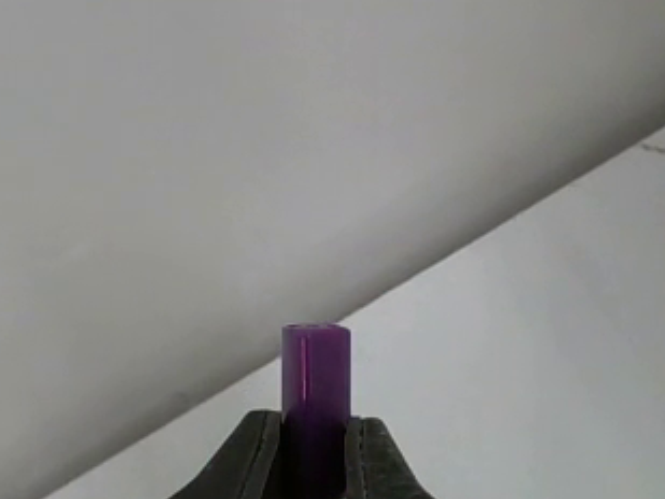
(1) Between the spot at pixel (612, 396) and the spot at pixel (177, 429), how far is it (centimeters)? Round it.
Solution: 17 cm
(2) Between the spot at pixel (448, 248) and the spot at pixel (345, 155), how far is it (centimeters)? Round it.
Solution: 8 cm
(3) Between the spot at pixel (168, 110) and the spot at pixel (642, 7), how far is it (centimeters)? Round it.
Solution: 18 cm
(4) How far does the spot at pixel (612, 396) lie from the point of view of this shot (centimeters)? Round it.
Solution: 29 cm
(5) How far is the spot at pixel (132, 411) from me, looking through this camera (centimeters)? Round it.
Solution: 34 cm
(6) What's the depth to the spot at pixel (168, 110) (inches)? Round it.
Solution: 10 in
